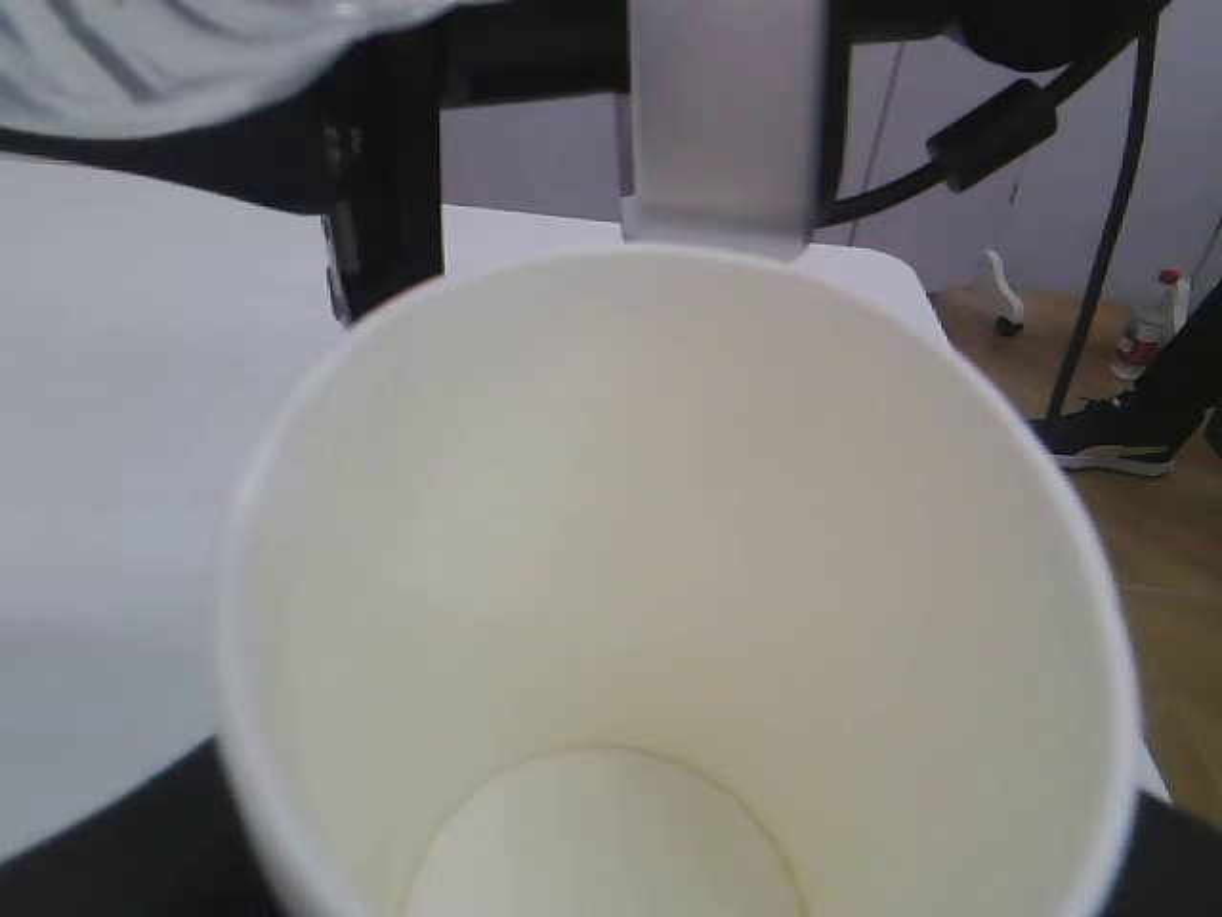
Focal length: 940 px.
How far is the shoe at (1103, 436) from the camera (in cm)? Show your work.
True span: about 13.5 cm
Edges: (1100, 466), (1107, 400)
Span in pixels = sqrt((1107 - 1100)^2 + (466 - 400)^2) = 66 px
Distance from the camera = focal length * true span / span in pixels = 940 * 13.5 / 66 = 192.3 cm
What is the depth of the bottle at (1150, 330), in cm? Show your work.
True span: about 25.8 cm
Edges: (1120, 377), (1184, 280)
Span in pixels = sqrt((1184 - 1120)^2 + (377 - 280)^2) = 116 px
Distance from the camera = focal length * true span / span in pixels = 940 * 25.8 / 116 = 209.1 cm
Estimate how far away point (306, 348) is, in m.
0.407
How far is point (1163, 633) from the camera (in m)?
1.487
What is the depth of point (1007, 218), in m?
2.283
